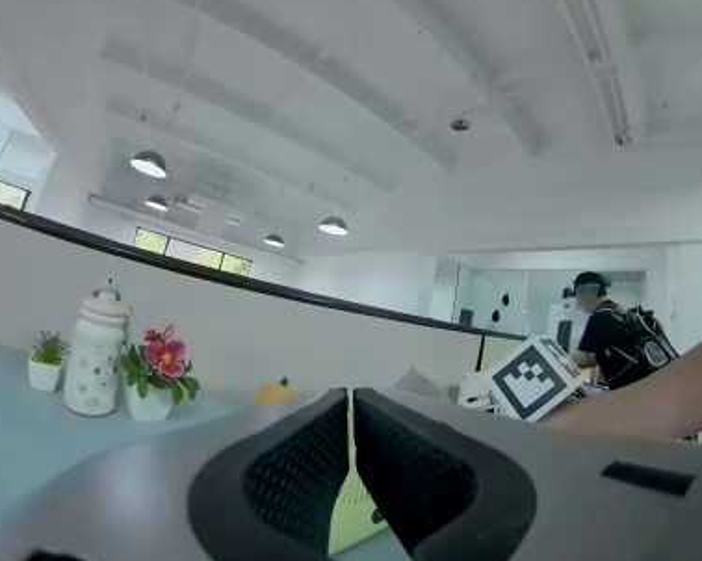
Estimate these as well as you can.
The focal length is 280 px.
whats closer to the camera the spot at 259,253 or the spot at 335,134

The spot at 335,134, I think.

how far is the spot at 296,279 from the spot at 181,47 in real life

Somewhere around 4.94 meters.

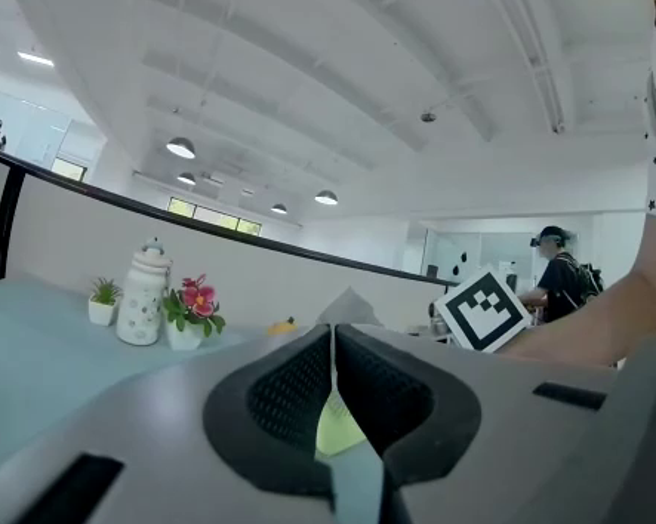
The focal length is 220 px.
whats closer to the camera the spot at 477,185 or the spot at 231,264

The spot at 231,264, I think.

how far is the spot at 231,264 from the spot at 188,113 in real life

Somewhere around 5.06 meters.

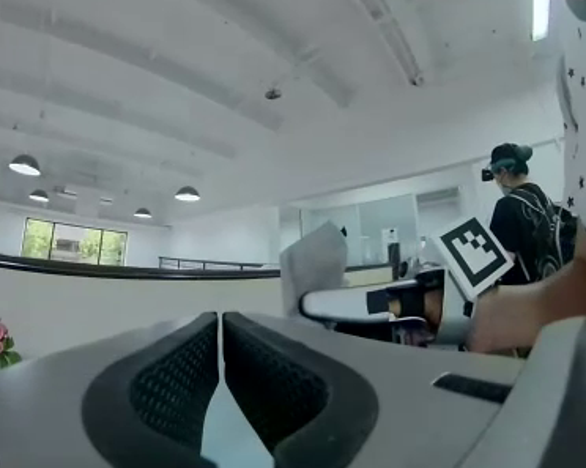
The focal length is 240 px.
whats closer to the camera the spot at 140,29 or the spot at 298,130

The spot at 140,29, I think.

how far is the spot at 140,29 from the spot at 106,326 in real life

Somewhere around 3.20 meters.

